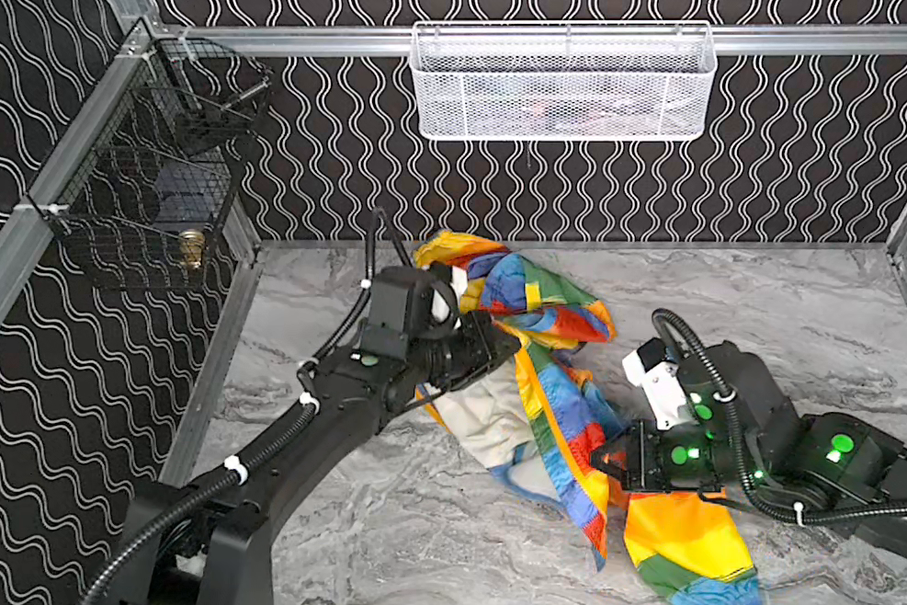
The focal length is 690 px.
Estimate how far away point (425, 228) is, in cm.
125.0
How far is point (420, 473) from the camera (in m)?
0.951
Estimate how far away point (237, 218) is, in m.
1.179
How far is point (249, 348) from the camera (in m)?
1.082
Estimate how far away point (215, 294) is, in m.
1.173
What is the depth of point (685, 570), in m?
0.808
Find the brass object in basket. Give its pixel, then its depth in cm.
(191, 238), 82.4 cm
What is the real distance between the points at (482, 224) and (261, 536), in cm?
85.0
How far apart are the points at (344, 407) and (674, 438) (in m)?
0.298
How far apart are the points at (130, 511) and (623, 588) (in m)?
0.593
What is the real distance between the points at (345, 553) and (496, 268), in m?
0.457
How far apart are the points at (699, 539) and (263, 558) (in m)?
0.549
